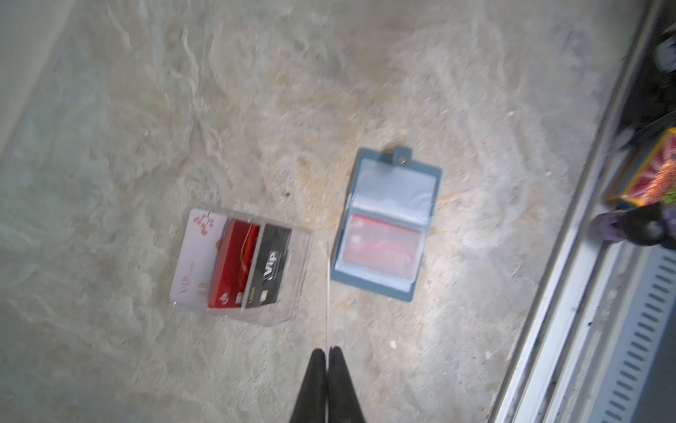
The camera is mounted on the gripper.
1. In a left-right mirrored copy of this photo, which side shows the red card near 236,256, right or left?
right
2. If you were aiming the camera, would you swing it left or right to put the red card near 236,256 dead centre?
left
